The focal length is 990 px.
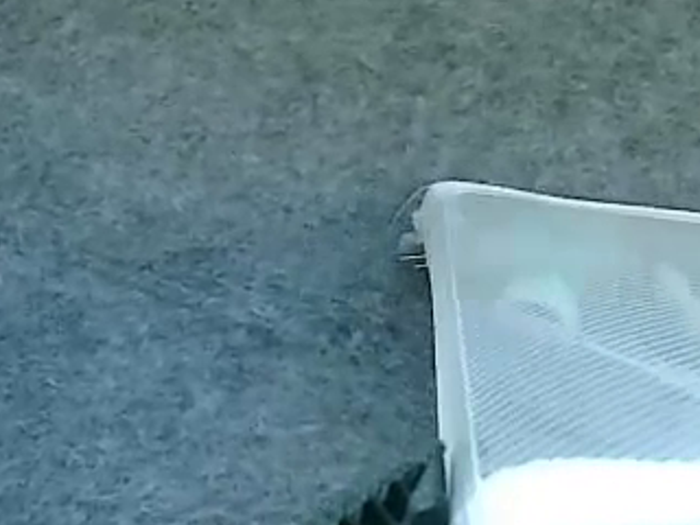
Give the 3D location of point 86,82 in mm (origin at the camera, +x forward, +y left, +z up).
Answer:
(331, 82, 56)

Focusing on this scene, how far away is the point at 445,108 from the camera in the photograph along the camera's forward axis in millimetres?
321

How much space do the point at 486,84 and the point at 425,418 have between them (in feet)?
0.386

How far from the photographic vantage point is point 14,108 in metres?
0.328

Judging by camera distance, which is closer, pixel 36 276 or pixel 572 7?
pixel 36 276

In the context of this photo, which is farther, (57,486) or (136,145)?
(136,145)

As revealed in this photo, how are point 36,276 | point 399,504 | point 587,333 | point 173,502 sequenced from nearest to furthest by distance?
point 399,504 → point 587,333 → point 173,502 → point 36,276

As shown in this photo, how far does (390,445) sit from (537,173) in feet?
0.326

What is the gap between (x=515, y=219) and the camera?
29.2 centimetres

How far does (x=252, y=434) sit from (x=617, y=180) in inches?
5.37

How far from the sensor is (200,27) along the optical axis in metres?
0.340

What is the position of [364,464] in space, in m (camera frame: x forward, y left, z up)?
(0.266, -0.004, -0.055)

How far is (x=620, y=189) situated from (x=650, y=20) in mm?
70

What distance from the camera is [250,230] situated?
30.2cm

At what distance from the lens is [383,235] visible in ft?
0.982

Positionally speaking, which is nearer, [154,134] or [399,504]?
[399,504]

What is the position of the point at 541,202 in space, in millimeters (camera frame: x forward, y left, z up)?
(301, -59, 19)

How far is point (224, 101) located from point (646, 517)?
247 millimetres

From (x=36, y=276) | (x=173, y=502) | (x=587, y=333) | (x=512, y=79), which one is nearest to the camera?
(x=587, y=333)

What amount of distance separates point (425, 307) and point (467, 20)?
10.8 cm

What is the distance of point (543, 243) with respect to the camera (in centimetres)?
28.0

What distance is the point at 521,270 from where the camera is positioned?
0.268 metres

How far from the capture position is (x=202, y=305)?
29.1 cm
